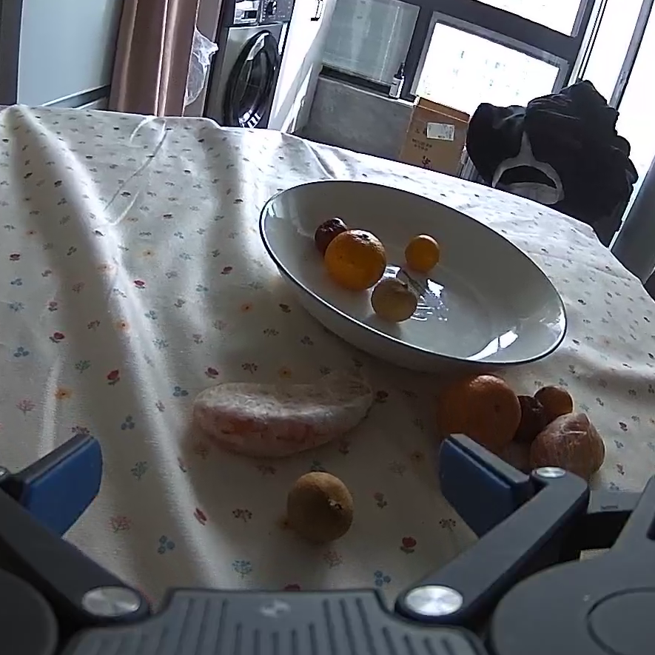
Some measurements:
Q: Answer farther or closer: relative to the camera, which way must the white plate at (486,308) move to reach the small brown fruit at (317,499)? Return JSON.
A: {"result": "closer"}
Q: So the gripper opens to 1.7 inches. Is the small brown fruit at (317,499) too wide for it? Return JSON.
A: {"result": false}
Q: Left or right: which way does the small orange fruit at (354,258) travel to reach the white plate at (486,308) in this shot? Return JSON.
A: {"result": "right"}
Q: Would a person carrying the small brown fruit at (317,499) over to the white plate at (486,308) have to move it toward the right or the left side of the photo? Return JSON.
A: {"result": "right"}
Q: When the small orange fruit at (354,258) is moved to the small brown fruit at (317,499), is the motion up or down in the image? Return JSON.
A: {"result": "down"}
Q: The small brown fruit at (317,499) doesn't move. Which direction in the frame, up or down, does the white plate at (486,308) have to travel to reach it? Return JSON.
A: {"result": "down"}
